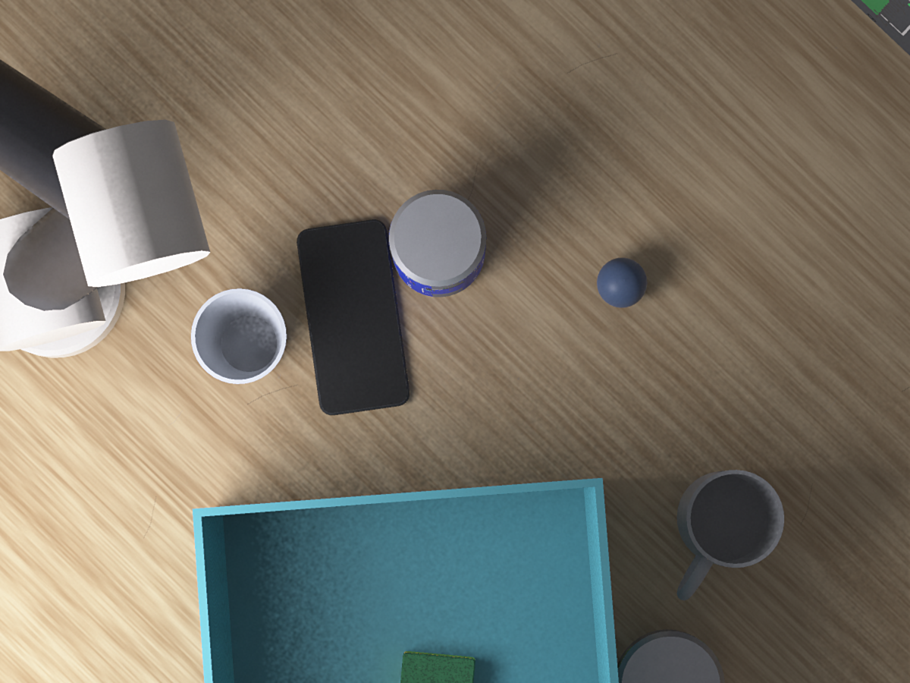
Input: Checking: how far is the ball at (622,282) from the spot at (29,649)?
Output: 0.55 meters.
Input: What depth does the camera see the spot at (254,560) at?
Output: 2.01 meters.
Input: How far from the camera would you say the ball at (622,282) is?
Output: 1.98 meters.
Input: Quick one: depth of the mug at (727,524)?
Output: 2.01 meters.
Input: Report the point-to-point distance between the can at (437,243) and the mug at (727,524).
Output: 0.33 meters.
